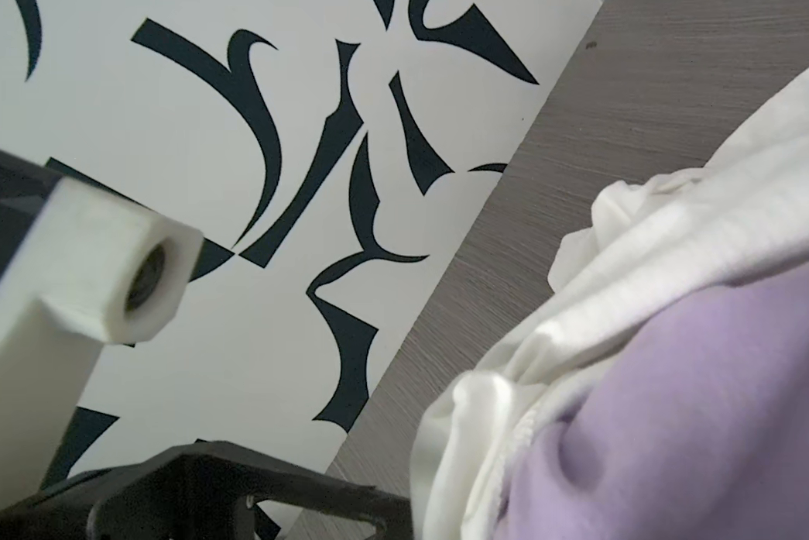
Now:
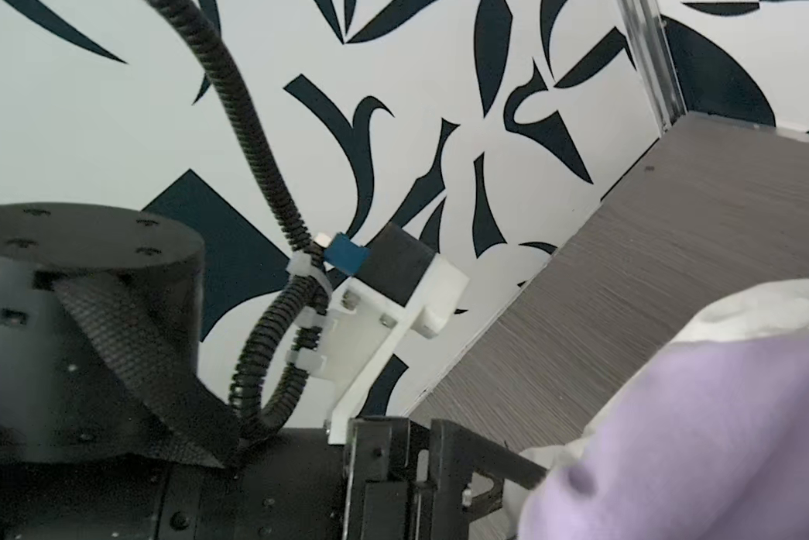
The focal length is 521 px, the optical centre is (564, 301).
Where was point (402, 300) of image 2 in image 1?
moved
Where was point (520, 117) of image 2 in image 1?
[431, 20]
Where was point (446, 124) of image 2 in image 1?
[343, 46]
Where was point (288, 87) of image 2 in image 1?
[136, 37]
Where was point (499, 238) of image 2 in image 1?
[443, 168]
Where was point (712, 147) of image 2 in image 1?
[657, 0]
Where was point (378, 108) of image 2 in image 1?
[255, 42]
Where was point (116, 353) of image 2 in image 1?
moved
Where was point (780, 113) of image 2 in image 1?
out of view
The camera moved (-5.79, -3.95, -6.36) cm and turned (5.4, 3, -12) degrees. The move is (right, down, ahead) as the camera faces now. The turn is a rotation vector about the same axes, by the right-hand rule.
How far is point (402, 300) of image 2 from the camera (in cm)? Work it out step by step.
In image 1: it moved, so can't triangulate
Estimated depth ≈ 23.5 cm
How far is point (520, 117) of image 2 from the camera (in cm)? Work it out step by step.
In image 1: (431, 20)
Lens distortion: small, but non-square pixels can throw off triangulation
Estimated depth ≈ 60.7 cm
